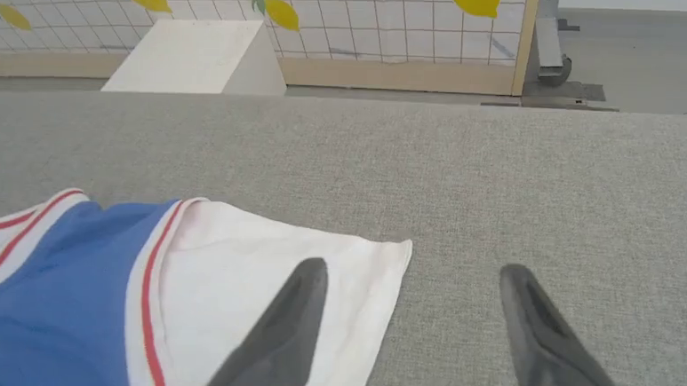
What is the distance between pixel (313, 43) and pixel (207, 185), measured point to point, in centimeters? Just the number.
62.6

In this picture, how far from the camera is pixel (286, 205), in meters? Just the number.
0.260

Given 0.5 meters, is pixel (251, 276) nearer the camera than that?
yes

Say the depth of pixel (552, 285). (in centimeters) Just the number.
19.8

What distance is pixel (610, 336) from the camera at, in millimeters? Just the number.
178

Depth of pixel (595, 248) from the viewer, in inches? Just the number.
8.2

